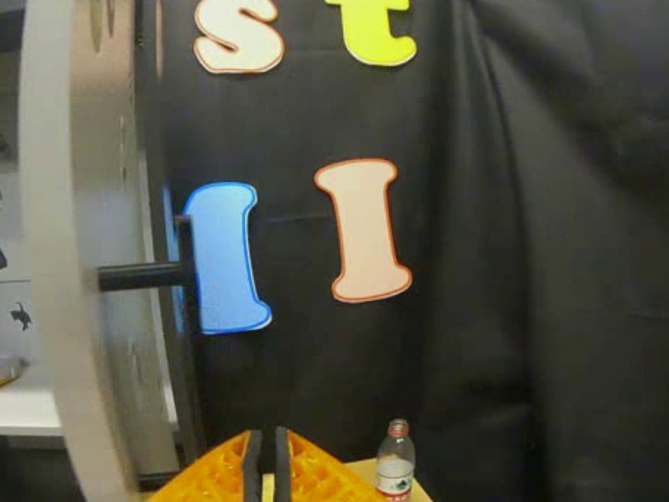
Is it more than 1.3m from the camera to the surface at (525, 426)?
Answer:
nope
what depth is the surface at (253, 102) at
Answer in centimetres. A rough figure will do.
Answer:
87cm
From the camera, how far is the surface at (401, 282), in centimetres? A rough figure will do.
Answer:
95cm
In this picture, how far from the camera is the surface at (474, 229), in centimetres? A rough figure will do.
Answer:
96cm
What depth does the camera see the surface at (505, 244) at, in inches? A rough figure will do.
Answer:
38in
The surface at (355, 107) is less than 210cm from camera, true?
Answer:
yep
